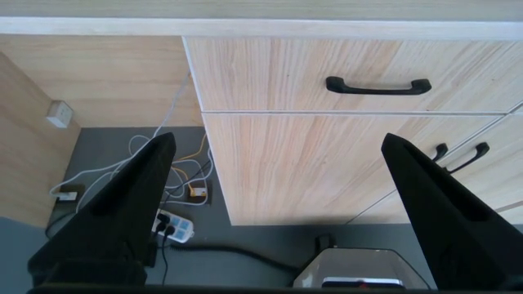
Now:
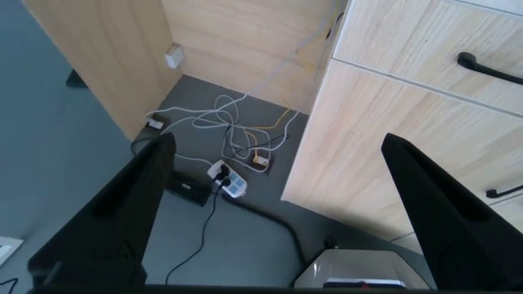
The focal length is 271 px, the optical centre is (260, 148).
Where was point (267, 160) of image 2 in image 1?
[205, 189]
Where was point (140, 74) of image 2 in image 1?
[20, 153]
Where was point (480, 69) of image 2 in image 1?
[349, 90]
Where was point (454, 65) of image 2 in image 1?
[326, 90]
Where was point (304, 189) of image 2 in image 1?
[247, 213]
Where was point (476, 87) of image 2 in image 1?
[357, 101]
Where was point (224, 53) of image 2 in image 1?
[115, 95]
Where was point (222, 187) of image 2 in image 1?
[168, 237]
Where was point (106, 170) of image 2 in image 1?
[24, 272]
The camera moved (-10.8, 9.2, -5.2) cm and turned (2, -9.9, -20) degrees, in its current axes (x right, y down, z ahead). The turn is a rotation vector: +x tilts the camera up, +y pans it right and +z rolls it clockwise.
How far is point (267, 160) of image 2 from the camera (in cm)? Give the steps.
Same point in image 1: (205, 189)
Lens distortion: small
Without the rotation = (205, 189) rotated by (-2, 9.9, 20) degrees = (239, 185)
Shift in x = 239 - 267 = -28 px
Pixels from centre = 239 - 260 = -21 px
Depth = (focal length * move right - pixels from centre * move ahead) / shift = (271 * (-10.8) - (-21) * (-5.2)) / (-28) = (-2926.8 - 109.2) / (-28) = -3036 / (-28) = 108.4 cm
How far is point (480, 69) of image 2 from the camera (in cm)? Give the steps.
Same point in image 1: (349, 90)
Lens distortion: small
Without the rotation = (349, 90) rotated by (-2, 9.9, 20) degrees = (418, 140)
Shift in y = 140 - 69 = 71 px
Pixels from centre = 140 - 148 = -8 px
Depth = (focal length * move down - pixels from centre * move ahead) / shift = (271 * 9.2 - (-8) * (-5.2)) / 71 = (2493.2 - 41.6) / 71 = 2451.6 / 71 = 34.5 cm
